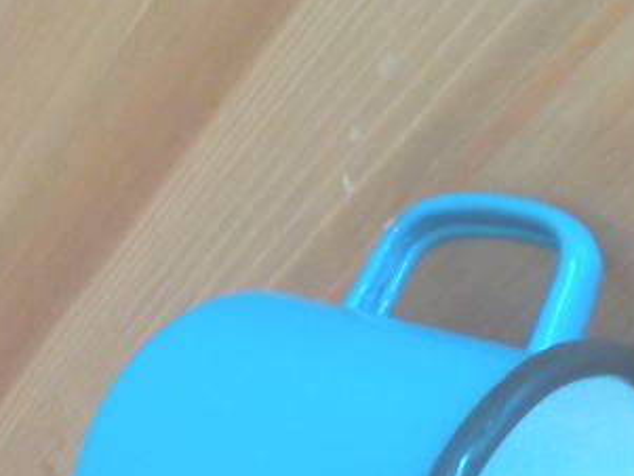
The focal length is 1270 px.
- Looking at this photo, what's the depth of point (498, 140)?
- 10.3 inches
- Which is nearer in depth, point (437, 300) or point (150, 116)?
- point (437, 300)
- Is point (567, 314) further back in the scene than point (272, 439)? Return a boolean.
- true
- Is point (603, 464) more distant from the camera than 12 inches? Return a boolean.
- false
